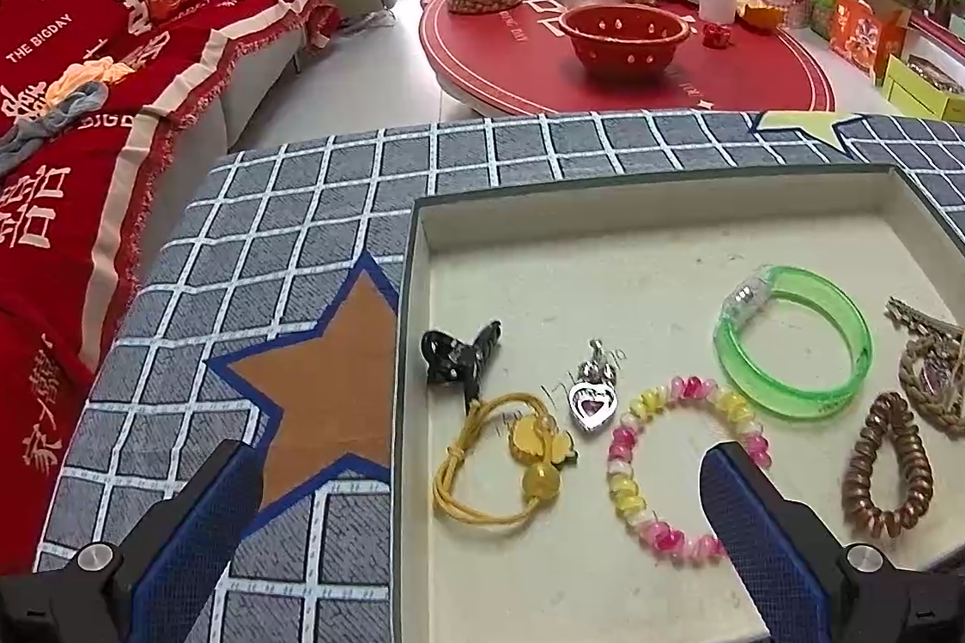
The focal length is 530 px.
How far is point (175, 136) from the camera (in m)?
0.926
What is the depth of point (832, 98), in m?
0.612
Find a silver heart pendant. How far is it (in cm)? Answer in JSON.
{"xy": [591, 401], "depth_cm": 20.0}
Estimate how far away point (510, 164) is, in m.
0.337
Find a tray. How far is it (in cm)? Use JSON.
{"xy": [553, 598], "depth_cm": 15.4}
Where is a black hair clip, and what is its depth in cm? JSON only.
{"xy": [453, 362], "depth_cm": 20.6}
